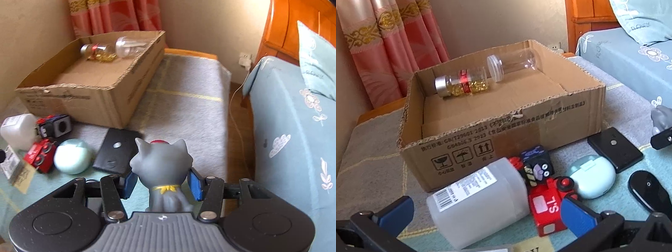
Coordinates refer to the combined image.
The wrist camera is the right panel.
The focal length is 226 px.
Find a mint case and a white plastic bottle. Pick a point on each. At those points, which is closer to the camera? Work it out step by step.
Mint case: pixel (591, 178), depth ≈ 21.7 cm
White plastic bottle: pixel (478, 202), depth ≈ 18.2 cm
Comparison: 18.2 < 21.7
Closer: white plastic bottle
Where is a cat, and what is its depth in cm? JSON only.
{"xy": [664, 120], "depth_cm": 20.8}
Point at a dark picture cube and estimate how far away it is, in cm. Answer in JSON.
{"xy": [537, 164], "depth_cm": 22.0}
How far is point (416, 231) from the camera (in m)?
0.234
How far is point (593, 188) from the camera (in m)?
0.211
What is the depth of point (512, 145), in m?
0.254
